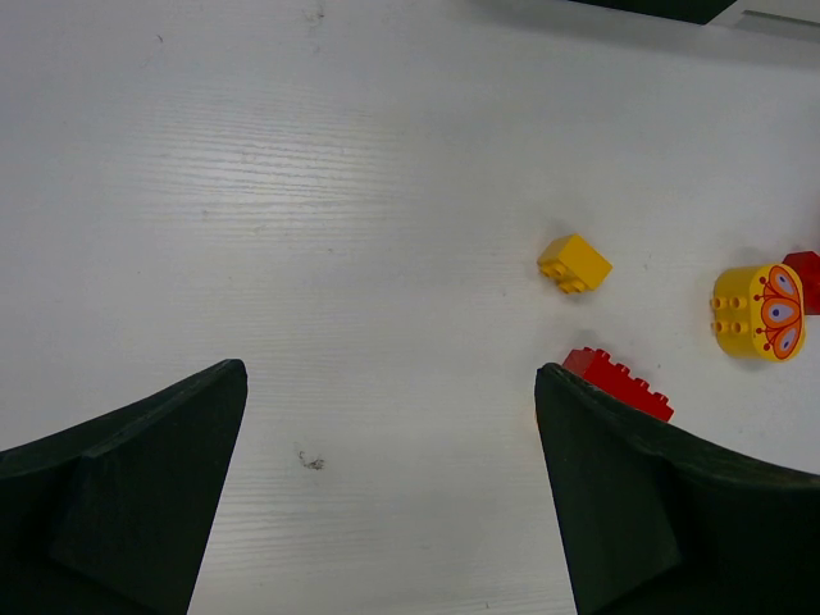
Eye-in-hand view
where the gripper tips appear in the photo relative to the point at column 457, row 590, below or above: above
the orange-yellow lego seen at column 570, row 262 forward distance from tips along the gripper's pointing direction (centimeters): 12.9
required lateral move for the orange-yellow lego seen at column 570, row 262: right
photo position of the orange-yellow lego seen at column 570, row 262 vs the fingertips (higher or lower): higher
